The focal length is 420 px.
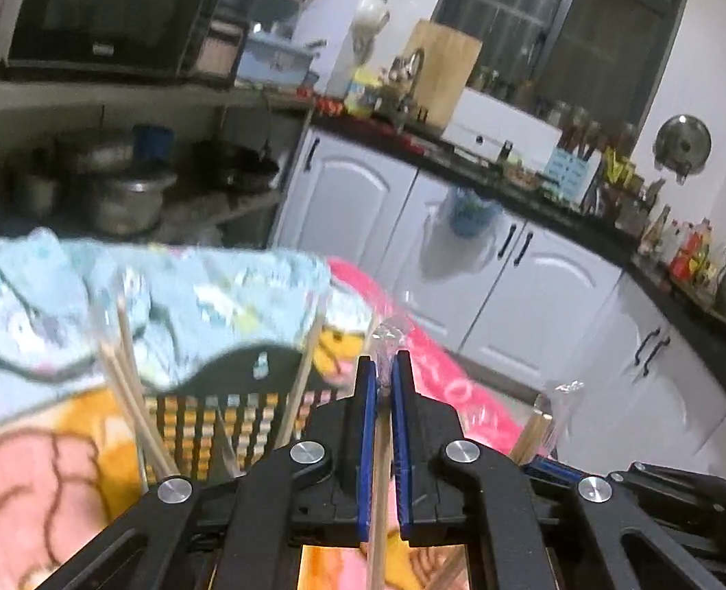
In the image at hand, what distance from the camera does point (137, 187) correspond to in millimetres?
781

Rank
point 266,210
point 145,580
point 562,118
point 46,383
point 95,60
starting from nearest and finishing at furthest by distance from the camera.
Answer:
point 145,580 → point 46,383 → point 95,60 → point 266,210 → point 562,118

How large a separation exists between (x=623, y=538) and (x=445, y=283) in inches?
58.15

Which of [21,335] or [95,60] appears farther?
[95,60]

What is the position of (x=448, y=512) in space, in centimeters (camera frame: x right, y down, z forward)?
(1.5, 3.8, 6.6)

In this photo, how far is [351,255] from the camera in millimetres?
1569

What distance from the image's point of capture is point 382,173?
141.8 centimetres

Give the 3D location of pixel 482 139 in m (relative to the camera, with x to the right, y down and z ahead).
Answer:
(0.544, -0.702, 1.779)

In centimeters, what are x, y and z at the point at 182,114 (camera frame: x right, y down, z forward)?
(-62.8, -61.2, 127.0)

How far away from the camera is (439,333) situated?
1597mm

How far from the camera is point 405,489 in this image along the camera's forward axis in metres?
0.073

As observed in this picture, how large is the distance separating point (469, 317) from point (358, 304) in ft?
3.080

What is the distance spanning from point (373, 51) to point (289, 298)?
1651 millimetres

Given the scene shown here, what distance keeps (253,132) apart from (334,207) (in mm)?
426

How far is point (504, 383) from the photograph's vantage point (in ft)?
5.251

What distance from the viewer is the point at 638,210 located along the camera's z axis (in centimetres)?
157.7

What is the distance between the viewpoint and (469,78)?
5.683 ft

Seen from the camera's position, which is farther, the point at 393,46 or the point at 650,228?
the point at 393,46

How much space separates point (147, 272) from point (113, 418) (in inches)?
8.58

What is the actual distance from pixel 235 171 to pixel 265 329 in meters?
0.918

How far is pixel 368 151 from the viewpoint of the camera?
1.402m

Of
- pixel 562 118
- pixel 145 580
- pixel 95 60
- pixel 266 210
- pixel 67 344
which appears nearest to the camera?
pixel 145 580

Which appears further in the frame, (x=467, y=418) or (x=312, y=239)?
(x=312, y=239)
